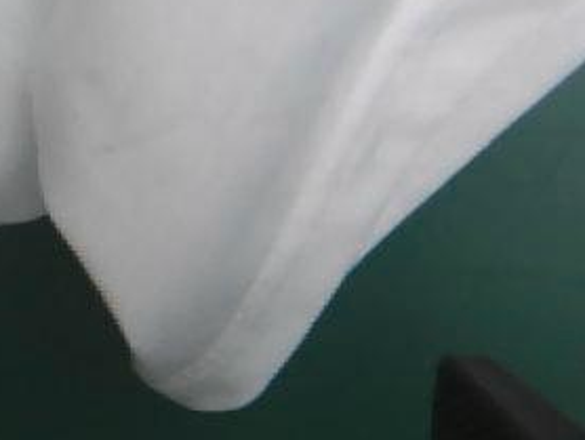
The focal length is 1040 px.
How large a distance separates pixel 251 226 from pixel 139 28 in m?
0.034

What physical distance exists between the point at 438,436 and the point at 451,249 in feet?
0.193

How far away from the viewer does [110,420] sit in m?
0.185

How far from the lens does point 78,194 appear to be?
0.518ft

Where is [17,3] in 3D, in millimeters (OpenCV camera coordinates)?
(-43, -34, 157)

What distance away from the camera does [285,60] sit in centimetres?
15.6

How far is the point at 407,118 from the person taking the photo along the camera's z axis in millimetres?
165

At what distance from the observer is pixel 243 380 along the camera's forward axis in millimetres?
170

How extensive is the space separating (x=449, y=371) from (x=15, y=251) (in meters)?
0.085

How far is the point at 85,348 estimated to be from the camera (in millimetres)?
180

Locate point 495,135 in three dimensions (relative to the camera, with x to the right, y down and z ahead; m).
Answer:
(0.032, -0.014, 0.171)

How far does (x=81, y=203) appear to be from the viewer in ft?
0.519

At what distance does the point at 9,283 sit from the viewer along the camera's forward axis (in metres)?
0.175

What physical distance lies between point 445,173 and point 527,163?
14mm

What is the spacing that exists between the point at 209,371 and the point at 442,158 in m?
0.050

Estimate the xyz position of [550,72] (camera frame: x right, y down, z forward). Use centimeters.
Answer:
(3.9, -2.3, 16.7)

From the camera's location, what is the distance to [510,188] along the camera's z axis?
175mm

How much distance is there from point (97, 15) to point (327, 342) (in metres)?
0.069
